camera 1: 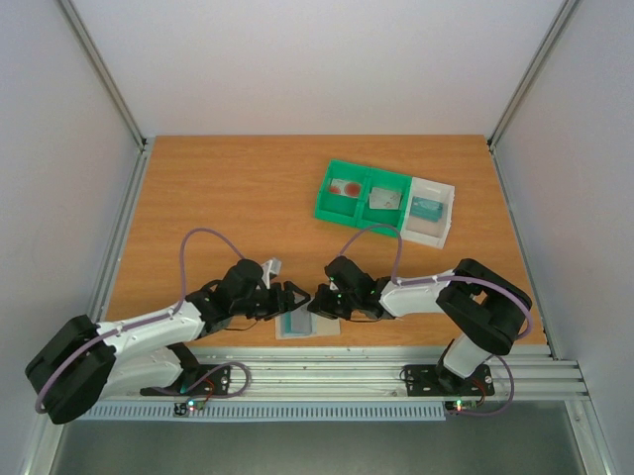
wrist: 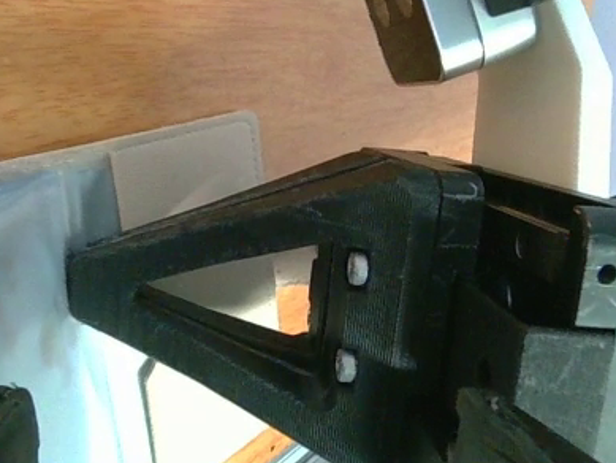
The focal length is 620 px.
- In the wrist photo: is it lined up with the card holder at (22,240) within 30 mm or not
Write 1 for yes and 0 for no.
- 0
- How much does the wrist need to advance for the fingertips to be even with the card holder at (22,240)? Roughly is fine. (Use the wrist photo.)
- approximately 46 mm
